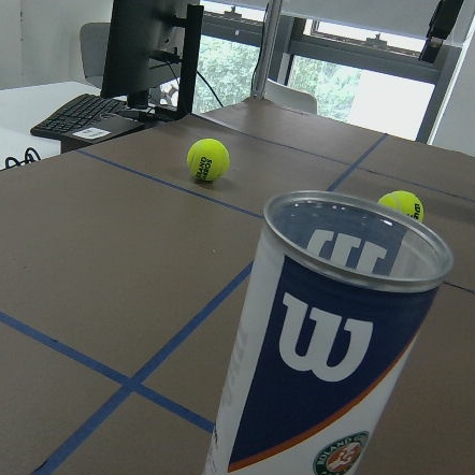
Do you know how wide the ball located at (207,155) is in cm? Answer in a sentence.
For the ball located at (207,155), the width is 6.8 cm.
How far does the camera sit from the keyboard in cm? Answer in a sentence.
Looking through the camera, the keyboard is about 140.4 cm away.
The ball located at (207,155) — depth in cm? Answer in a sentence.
The depth of the ball located at (207,155) is 79.0 cm.
